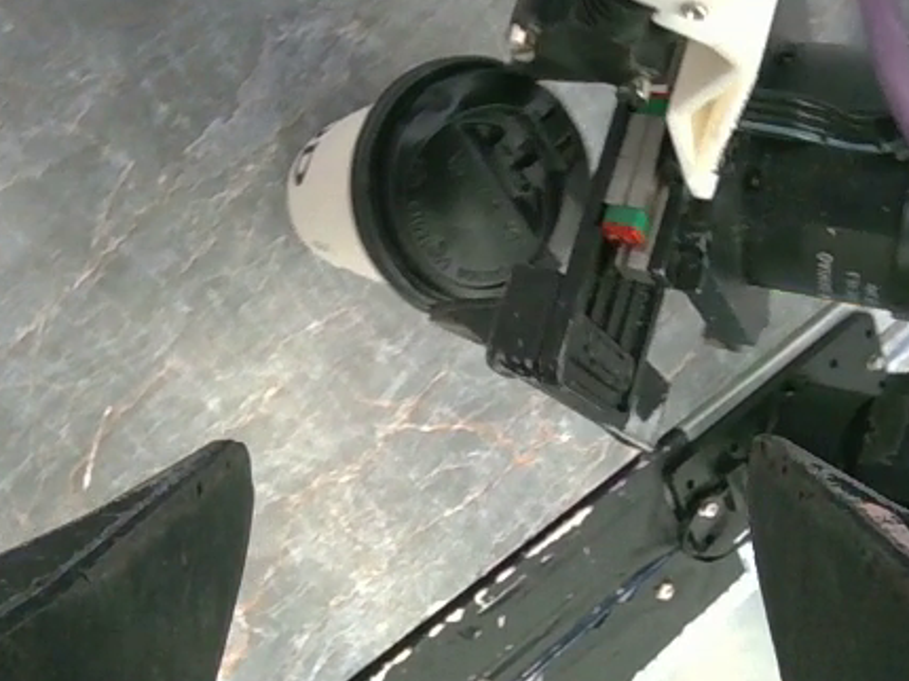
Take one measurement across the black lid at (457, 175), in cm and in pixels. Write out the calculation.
Physical size ~ 7.3 cm
Edges: (381, 99), (538, 256)
Size in pixels = sqrt((538 - 381)**2 + (256 - 99)**2) = 222 px
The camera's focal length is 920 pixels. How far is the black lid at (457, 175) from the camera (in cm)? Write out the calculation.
Depth = focal length * physical size / size in pixels = 920 * 7.3 / 222 = 30.3 cm
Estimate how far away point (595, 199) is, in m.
0.18
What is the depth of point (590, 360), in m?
0.18
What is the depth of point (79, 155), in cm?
34.4
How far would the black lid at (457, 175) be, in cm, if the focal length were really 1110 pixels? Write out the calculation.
Depth = focal length * physical size / size in pixels = 1110 * 7.3 / 222 = 36.5 cm
